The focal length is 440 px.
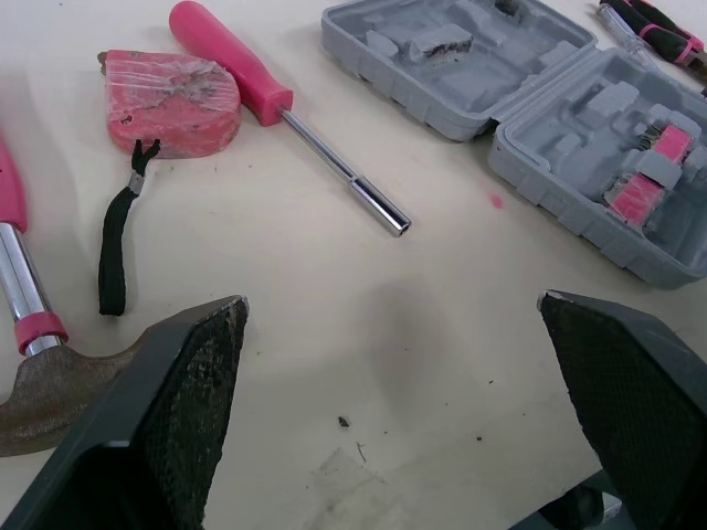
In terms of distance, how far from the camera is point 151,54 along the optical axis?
19.6 centimetres

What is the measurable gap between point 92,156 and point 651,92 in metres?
0.34

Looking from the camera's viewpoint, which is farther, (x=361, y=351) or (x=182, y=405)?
(x=361, y=351)

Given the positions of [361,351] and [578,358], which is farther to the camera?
[361,351]

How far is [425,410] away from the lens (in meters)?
0.14

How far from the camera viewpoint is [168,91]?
0.18m

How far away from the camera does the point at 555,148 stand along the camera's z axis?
232 mm

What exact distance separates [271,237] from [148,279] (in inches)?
1.79

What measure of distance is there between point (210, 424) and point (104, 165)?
0.450 ft

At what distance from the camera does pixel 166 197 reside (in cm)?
16.5

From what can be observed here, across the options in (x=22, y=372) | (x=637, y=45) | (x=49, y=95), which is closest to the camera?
(x=22, y=372)

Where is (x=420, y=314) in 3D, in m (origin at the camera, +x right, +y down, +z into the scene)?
(0.023, 0.017, 0.159)

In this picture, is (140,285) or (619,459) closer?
(619,459)

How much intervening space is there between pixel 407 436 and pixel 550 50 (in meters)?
0.29

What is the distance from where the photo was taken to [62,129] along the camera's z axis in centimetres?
17.3

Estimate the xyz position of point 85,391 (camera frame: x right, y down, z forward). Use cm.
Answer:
(-7.0, 3.1, 10.9)

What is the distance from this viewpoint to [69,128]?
0.571 feet

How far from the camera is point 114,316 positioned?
0.13m

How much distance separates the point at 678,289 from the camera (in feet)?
0.66

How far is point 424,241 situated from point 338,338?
6.0cm

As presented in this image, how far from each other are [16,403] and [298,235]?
10.0cm

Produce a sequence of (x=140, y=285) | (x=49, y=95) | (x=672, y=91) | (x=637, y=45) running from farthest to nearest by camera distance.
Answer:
(x=637, y=45), (x=672, y=91), (x=49, y=95), (x=140, y=285)

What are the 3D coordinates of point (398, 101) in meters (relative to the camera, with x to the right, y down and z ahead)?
(0.021, -0.091, 0.232)
